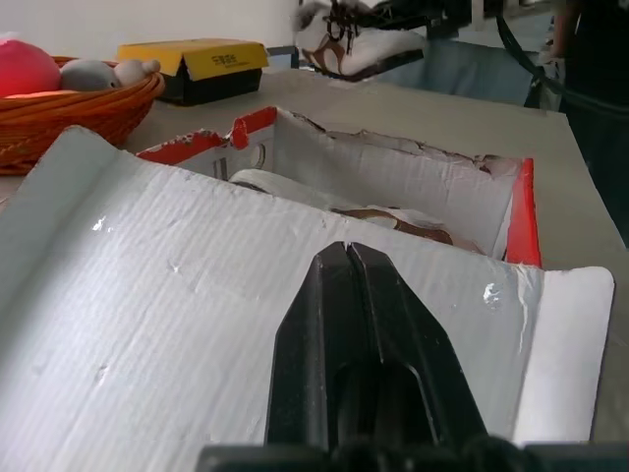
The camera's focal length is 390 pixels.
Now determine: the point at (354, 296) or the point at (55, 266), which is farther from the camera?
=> The point at (55, 266)
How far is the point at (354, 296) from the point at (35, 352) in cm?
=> 12.9 centimeters
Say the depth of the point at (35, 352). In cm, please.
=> 13.7 centimeters
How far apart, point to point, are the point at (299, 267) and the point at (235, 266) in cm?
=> 2.3 centimeters
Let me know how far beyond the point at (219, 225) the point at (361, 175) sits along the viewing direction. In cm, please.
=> 14.5 centimeters
